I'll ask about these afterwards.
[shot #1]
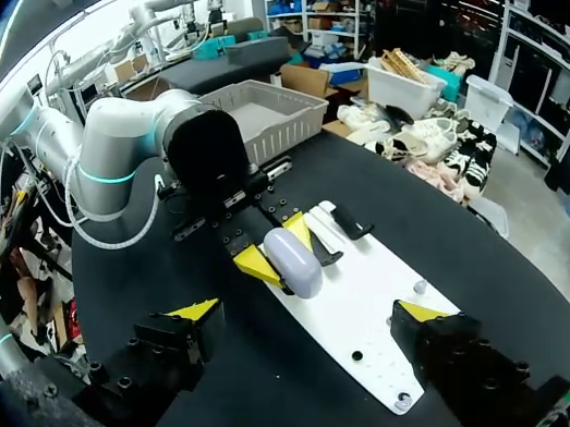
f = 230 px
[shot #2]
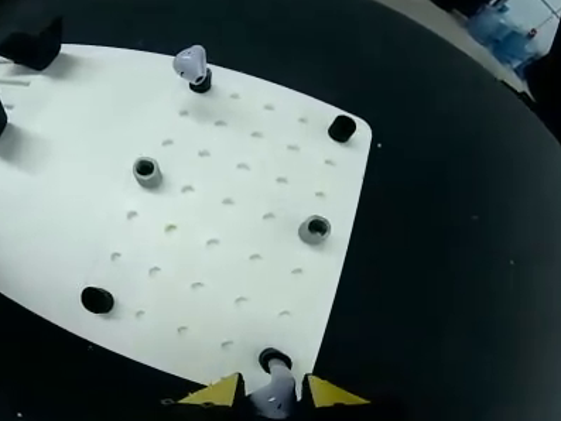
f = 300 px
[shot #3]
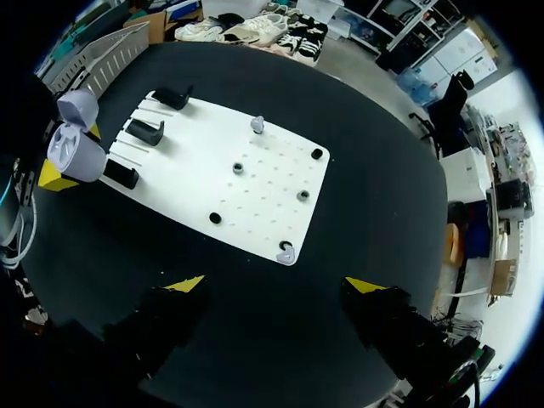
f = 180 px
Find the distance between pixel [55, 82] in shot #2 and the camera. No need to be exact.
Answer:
~138 mm
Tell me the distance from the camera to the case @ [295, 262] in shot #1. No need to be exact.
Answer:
~143 mm
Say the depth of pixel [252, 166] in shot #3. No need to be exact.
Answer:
~202 mm
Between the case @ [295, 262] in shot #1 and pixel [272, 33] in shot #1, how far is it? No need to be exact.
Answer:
~4686 mm
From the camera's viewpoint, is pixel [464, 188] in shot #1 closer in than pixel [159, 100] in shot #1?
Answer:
no
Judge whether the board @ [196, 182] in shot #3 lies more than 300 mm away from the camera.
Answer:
no
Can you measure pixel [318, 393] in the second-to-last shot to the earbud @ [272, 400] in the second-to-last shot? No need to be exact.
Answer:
~19 mm
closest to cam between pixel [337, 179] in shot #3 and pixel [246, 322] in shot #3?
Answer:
pixel [246, 322] in shot #3
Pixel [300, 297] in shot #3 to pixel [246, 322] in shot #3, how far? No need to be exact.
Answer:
~72 mm
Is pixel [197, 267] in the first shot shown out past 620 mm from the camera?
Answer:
no
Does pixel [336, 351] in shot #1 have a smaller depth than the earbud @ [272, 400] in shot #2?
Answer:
no
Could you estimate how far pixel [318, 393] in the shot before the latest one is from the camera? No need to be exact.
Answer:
~86 mm
